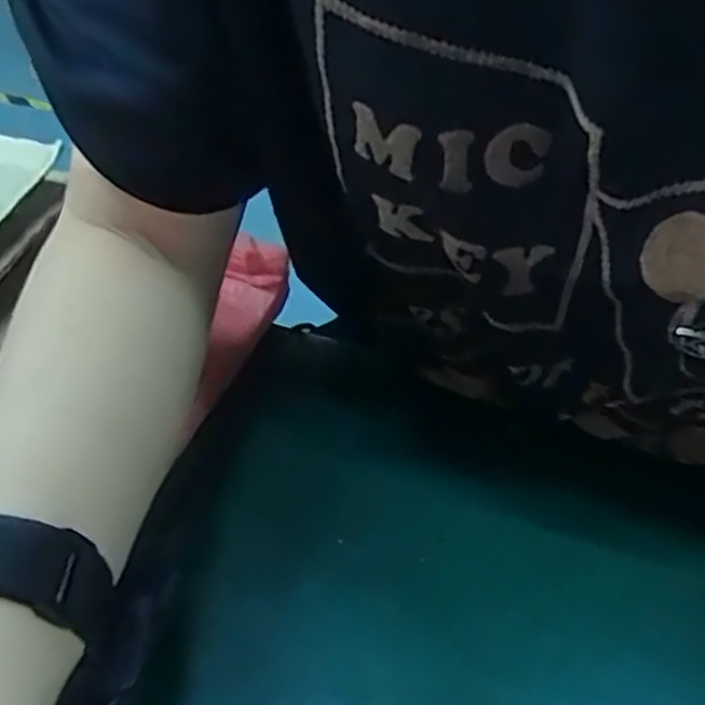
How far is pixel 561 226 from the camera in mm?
223

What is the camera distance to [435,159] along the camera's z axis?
0.696 ft

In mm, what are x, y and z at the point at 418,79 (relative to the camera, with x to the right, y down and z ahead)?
(17, -67, 201)

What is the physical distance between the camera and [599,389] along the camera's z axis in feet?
0.844

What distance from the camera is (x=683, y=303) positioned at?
0.202 m

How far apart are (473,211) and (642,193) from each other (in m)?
0.048

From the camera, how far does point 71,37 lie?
0.243 meters

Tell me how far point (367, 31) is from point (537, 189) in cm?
6.1

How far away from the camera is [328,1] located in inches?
7.96

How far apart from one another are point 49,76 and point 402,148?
0.396ft

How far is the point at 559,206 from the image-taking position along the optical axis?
219 millimetres

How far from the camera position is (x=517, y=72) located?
0.643ft

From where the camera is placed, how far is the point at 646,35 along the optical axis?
17.6cm

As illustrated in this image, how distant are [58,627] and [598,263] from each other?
0.182m

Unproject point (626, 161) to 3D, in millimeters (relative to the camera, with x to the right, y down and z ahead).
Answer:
(68, -45, 189)

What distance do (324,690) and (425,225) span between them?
0.529 ft

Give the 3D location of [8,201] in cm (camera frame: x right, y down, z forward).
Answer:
(-13.6, -5.7, 31.3)
